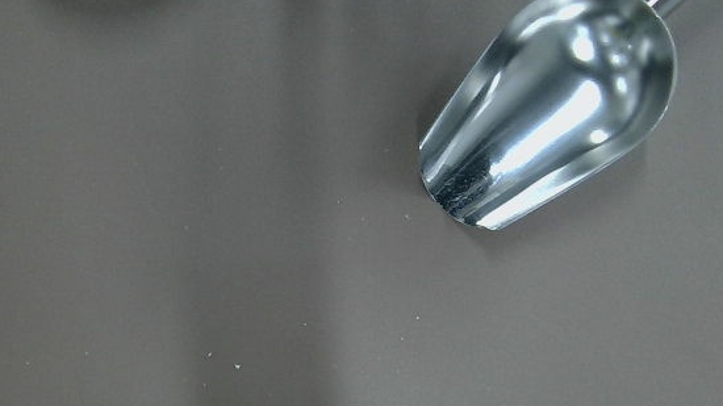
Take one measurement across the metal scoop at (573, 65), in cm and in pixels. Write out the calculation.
True span ≈ 9.7 cm
Endpoints: (520, 12), (644, 136)
Span in pixels = √((644 − 520)² + (136 − 12)²) = 175 px
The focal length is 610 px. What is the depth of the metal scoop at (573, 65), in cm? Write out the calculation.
Distance = focal length × true span / span in pixels = 610 × 9.7 / 175 = 33.8 cm
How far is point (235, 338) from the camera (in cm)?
38.6
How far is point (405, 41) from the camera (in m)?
0.37
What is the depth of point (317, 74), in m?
0.38
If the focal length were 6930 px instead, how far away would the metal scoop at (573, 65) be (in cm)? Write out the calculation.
Distance = focal length × true span / span in pixels = 6930 × 9.7 / 175 = 384.1 cm
